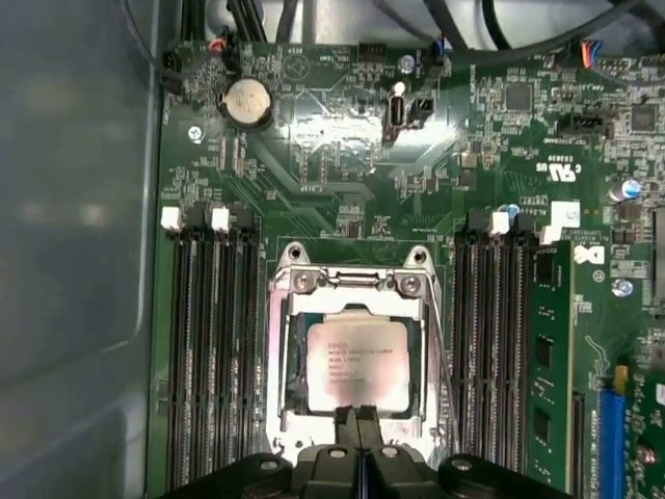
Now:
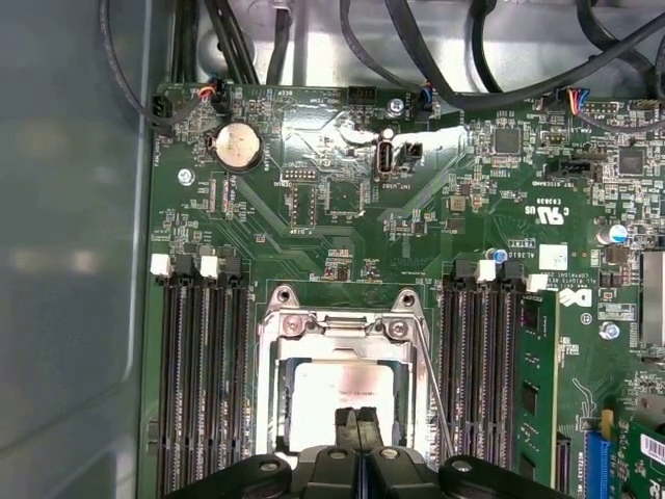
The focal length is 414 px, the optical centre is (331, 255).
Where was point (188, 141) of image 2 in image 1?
[198, 99]
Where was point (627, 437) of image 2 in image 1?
[642, 389]
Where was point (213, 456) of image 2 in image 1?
[224, 415]
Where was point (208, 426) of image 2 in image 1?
[218, 384]
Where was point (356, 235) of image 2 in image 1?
[368, 192]
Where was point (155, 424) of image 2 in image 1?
[165, 383]
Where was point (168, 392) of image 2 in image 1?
[179, 349]
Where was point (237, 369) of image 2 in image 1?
[248, 326]
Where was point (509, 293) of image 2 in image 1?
[522, 249]
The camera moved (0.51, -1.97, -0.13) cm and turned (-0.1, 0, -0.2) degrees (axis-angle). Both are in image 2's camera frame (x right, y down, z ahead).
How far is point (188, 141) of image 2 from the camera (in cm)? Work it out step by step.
Match in image 1: (198, 99)
Lens distortion: small
Corrected for the turn = (198, 99) rotated by (0.1, 0, 0.2) degrees = (198, 98)
Disparity in y = 98 - 141 = -43 px
Pixels from centre = 98 - 255 = -157 px
Depth = (focal length * move down - pixels from centre * move ahead) / disparity = (414 * (-1.97) - (-157) * (-0.13)) / (-43) = (-815.58 - 20.41) / (-43) = -835.99 / (-43) = 19.4 cm
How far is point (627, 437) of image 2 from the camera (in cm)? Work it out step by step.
Match in image 1: (642, 389)
Lens distortion: small
Corrected for the turn = (642, 389) rotated by (0.1, 0, 0.2) degrees = (641, 389)
Disparity in y = 389 - 437 = -48 px
Pixels from centre = 389 - 255 = 134 px
Depth = (focal length * move down - pixels from centre * move ahead) / disparity = (414 * (-1.97) - 134 * (-0.13)) / (-48) = (-815.58 - (-17.42)) / (-48) = -798.16 / (-48) = 16.6 cm
